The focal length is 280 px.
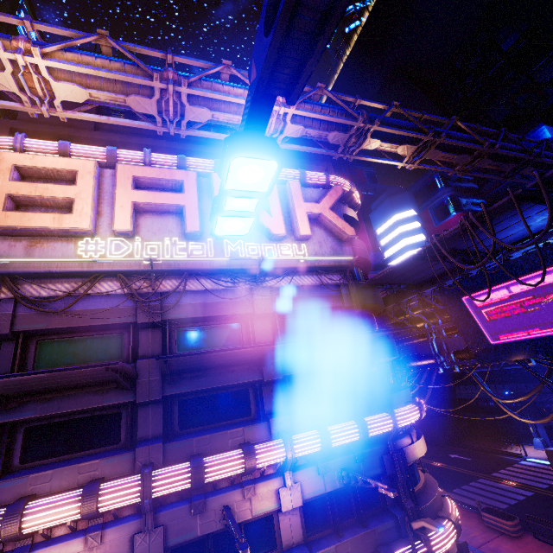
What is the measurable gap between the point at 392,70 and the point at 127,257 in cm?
7466

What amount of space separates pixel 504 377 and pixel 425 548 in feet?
106

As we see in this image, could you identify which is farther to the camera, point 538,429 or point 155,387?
point 538,429

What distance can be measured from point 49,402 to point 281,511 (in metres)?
9.29

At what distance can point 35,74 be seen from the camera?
1045cm

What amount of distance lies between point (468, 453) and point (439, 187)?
127 ft

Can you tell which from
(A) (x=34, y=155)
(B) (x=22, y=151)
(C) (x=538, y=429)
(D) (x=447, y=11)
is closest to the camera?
(A) (x=34, y=155)

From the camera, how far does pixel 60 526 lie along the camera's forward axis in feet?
28.4

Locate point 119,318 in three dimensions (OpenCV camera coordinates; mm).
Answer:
(-6390, 1707, 11266)

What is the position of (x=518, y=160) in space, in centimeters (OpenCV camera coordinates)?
(1861, -893, 2123)

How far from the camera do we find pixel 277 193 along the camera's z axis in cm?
1416

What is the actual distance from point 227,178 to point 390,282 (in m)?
15.9

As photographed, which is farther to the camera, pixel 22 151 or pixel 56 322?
pixel 22 151

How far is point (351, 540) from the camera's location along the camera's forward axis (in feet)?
35.8

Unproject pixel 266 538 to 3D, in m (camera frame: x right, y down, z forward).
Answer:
(-0.38, 10.10, 10.65)

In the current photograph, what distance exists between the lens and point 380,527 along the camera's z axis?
11406 mm

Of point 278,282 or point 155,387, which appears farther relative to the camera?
point 278,282

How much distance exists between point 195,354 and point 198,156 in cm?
1516

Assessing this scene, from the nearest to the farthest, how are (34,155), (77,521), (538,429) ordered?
(77,521)
(34,155)
(538,429)

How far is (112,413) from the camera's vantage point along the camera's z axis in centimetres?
1060

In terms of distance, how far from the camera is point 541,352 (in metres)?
12.1

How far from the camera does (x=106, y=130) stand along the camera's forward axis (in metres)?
16.8

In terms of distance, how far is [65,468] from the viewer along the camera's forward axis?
9086mm
